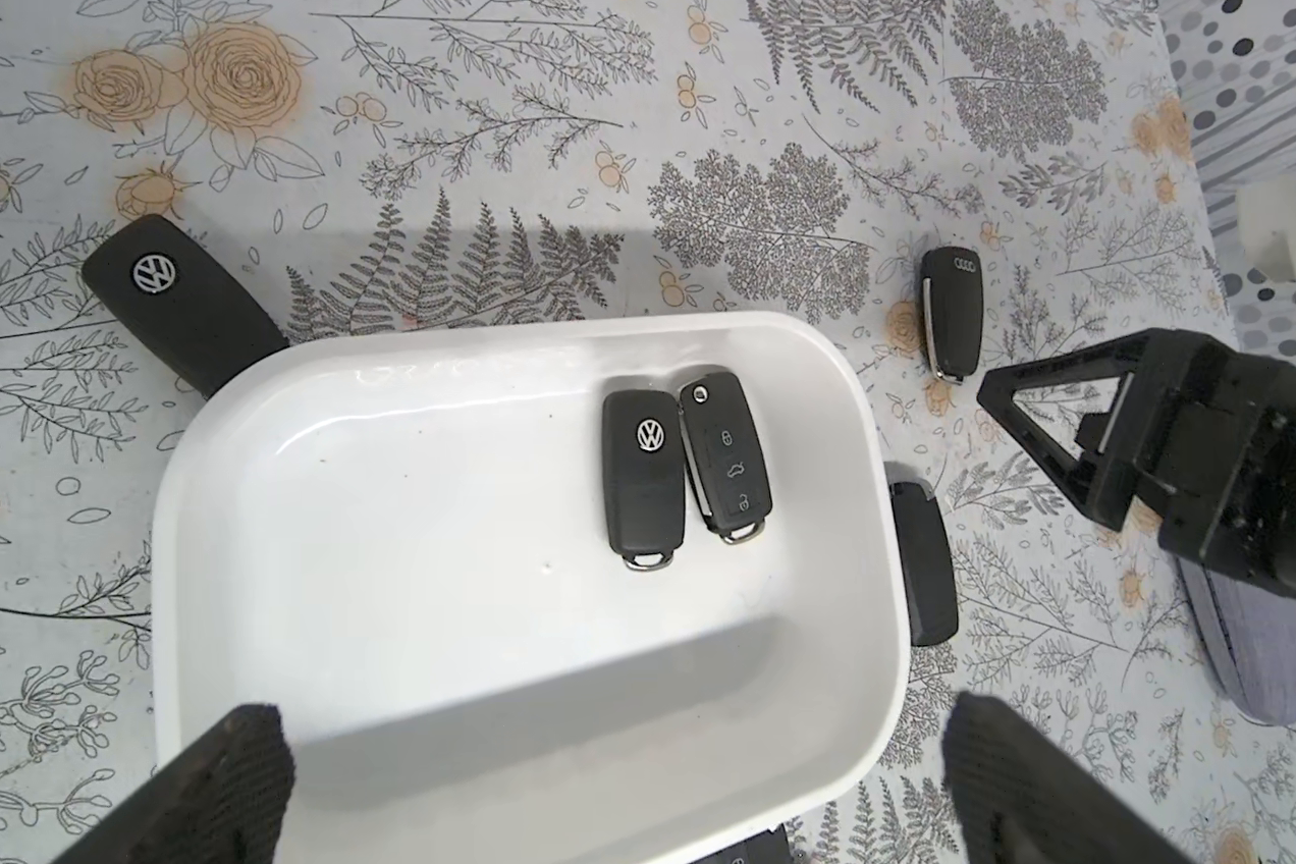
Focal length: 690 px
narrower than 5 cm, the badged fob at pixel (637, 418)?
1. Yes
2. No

1

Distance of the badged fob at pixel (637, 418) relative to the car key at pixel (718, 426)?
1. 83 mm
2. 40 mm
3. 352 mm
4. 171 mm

2

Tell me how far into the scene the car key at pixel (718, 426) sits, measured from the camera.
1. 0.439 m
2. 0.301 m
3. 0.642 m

2

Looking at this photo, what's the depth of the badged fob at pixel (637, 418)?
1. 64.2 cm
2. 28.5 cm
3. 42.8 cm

2

